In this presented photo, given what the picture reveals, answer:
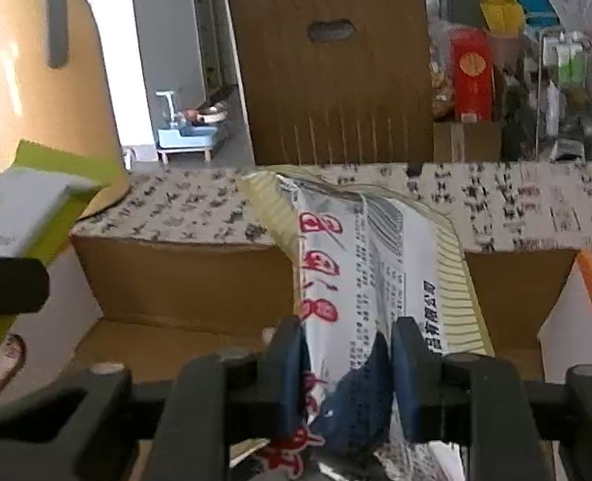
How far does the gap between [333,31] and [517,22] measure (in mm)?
1601

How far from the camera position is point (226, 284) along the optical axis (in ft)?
1.189

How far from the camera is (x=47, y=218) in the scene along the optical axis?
200mm

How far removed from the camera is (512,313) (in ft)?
1.056

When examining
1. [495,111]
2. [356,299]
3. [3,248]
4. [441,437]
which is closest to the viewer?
[441,437]

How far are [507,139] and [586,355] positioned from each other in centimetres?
188.6

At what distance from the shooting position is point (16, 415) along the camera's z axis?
0.076 m

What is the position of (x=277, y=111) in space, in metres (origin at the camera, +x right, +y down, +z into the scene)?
(-0.039, -0.250, 1.127)

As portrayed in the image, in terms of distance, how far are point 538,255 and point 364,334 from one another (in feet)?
0.659

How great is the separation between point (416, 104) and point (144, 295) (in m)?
0.882

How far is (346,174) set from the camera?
599 mm

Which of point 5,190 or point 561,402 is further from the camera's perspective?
point 5,190

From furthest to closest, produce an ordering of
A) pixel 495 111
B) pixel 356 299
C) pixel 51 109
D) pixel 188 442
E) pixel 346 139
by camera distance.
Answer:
pixel 495 111
pixel 346 139
pixel 51 109
pixel 356 299
pixel 188 442

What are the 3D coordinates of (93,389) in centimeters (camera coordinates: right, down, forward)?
(-3.1, 2.3, 8.4)

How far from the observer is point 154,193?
606 millimetres

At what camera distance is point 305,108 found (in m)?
1.130

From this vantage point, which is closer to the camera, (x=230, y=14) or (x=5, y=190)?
(x=5, y=190)

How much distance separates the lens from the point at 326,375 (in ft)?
0.426

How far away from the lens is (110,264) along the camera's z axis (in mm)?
380

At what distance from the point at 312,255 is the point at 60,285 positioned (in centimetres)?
26.9

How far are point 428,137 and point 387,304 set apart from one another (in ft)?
3.501

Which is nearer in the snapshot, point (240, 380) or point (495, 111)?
point (240, 380)

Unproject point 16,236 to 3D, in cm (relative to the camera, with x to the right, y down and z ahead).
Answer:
(-9.9, 0.0, 19.1)
